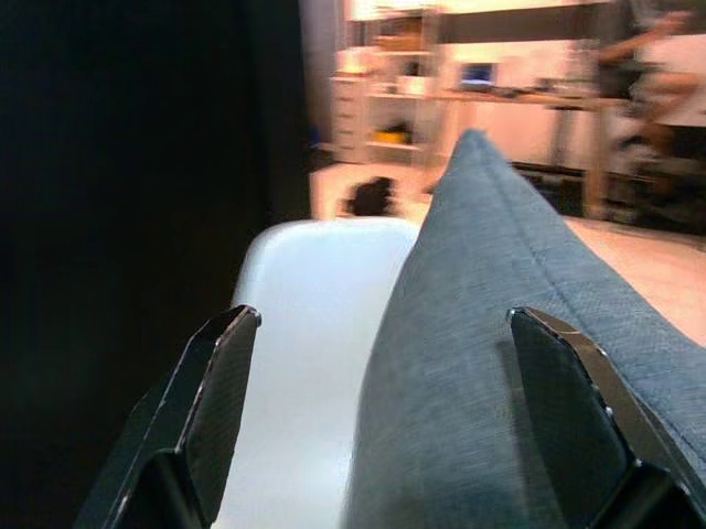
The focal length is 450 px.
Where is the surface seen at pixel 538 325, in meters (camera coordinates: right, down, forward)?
(0.038, 0.013, 0.092)

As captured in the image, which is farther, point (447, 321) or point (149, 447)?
point (447, 321)

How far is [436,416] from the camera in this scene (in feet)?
0.422

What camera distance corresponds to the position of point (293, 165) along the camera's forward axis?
84.1 centimetres

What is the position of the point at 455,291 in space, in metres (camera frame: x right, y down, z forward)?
(0.032, 0.009, 0.144)

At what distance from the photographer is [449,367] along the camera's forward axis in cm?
12.7

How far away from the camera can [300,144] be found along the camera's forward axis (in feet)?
2.768

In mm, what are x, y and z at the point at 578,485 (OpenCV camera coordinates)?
(38, 38, 76)

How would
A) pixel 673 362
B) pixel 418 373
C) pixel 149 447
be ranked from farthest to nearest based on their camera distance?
pixel 418 373 > pixel 673 362 > pixel 149 447

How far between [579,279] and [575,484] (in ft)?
0.228

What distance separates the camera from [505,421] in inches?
4.07

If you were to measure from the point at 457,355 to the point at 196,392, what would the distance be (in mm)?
74

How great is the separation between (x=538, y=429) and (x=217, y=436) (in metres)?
0.062

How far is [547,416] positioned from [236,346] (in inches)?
2.50

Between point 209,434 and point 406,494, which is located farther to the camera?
point 406,494

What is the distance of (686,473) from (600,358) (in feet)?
0.070

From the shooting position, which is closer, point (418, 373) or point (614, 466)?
point (614, 466)

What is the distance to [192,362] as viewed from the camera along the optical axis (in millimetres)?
79

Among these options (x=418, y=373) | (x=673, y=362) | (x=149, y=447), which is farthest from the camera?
(x=418, y=373)

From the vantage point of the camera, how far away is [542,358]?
0.090 metres

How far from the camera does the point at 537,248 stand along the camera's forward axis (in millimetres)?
149

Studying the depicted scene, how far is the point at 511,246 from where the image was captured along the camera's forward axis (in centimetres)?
15.4

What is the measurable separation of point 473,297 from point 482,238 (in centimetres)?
3.3
